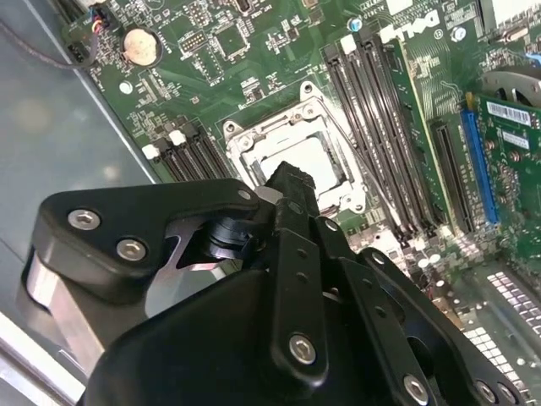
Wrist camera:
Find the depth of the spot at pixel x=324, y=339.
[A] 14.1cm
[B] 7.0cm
B
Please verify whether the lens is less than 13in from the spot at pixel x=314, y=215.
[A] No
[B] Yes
B
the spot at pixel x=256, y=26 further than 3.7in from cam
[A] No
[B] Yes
B
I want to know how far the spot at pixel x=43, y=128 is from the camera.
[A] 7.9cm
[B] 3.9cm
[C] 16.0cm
C
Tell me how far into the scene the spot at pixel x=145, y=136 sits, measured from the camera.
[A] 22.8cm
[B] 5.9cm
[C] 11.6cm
A
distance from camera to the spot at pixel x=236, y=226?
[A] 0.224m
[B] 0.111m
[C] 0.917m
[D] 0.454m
B
